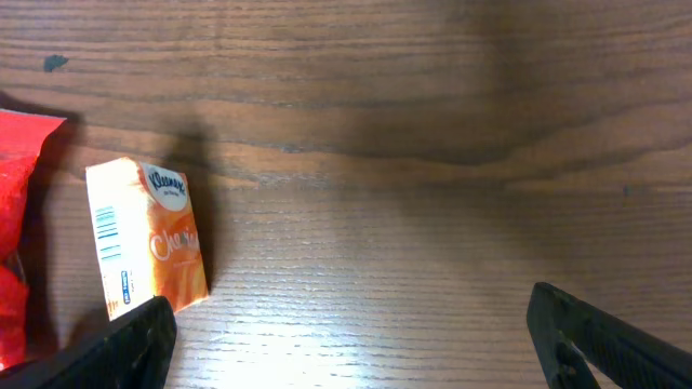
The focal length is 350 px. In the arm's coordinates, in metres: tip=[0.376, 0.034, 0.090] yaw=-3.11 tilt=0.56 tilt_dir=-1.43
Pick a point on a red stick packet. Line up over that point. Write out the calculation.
Red stick packet: at (25, 129)
Where the gripper would land: (355, 279)
Gap right in the picture ≈ -0.183 m
Gap up in the picture ≈ 0.082 m
Picture right, in the arm's axes = (cos(yaw), sin(yaw)) = (cos(-3.11), sin(-3.11)) = (-1.000, -0.032)
Picture up, in the arm's axes = (-sin(yaw), cos(yaw)) = (0.032, -1.000)
Move = gap right * picture right + gap up * picture up = -0.183 * (-1.000, -0.032) + 0.082 * (0.032, -1.000) = (0.186, -0.076) m
Target = tip + move = (0.376, 0.034) + (0.186, -0.076) = (0.562, -0.042) m
Length of the move = sqrt(0.186^2 + (-0.076)^2) = 0.201 m
Lined up before moving (within 0.02 m)? 0.201 >= 0.02, so no
